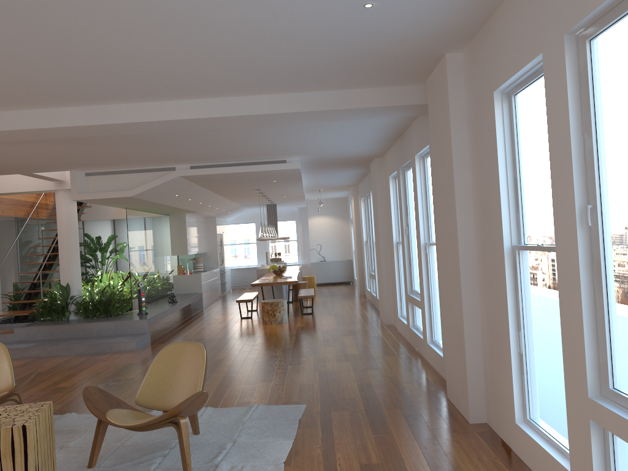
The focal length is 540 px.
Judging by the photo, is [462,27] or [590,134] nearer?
[590,134]

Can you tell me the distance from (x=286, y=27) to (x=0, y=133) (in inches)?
126

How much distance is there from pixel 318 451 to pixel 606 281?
2.24 meters

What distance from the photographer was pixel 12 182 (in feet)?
30.1

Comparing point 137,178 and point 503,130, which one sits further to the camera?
point 137,178

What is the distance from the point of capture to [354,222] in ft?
44.9

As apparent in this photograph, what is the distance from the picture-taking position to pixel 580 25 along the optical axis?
94.7 inches

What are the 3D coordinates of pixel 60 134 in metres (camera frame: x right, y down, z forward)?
(-2.43, -0.97, 5.22)

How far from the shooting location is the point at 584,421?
8.39 ft

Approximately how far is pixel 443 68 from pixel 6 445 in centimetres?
386

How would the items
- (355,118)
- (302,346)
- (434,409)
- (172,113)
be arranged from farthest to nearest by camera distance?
(302,346) → (355,118) → (172,113) → (434,409)

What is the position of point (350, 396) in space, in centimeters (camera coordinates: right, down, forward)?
(33, 148, 499)

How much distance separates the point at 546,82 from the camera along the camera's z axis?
273 cm

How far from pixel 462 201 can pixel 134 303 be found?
758 centimetres

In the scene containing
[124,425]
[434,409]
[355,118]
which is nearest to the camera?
[124,425]

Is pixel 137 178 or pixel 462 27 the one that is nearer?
pixel 462 27

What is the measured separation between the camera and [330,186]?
13.0m

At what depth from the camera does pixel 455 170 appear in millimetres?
4107

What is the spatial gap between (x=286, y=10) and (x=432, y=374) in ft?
12.8

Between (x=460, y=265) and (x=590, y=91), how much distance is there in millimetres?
1883

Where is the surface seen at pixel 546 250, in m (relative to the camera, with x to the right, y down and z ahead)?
(1.28, 0.08, 2.99)

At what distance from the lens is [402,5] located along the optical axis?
3.19 m

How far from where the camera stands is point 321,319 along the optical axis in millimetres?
9820
